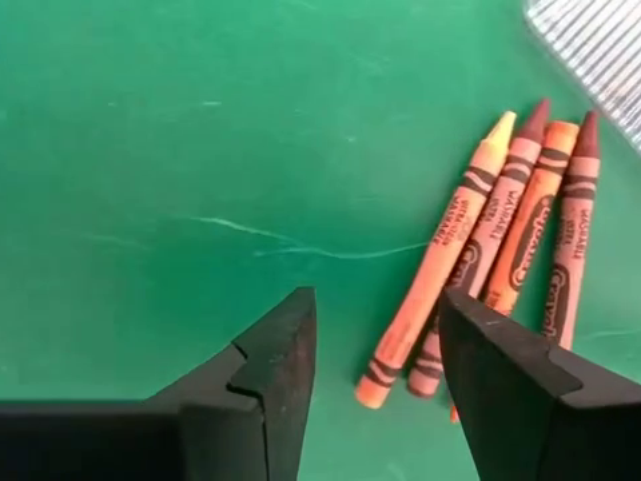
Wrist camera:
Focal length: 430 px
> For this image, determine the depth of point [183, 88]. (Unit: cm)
12.1
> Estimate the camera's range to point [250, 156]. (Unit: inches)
4.9
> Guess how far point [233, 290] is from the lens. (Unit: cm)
12.8
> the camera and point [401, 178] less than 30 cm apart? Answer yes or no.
Yes
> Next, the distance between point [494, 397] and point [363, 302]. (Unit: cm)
5.7
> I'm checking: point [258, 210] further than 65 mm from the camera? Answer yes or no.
Yes
